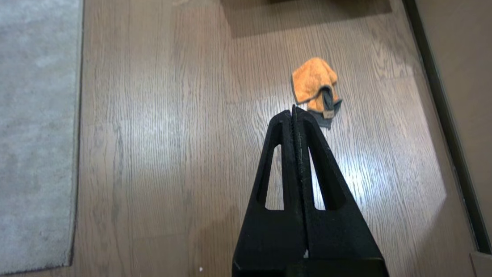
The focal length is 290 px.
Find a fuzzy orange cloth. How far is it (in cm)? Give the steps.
Pixel: (314, 77)
Endpoints: (312, 58), (318, 112)
Size in the image = √((318 - 312)² + (112 - 58)²) = 54 px
Real size ≈ 13.9 cm
Distance from the camera = focal length · real size / size in the image = 290 · 13.9 / 54 = 74.6 cm
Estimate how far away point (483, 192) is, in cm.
55.7
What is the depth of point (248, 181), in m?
0.664
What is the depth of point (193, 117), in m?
0.727
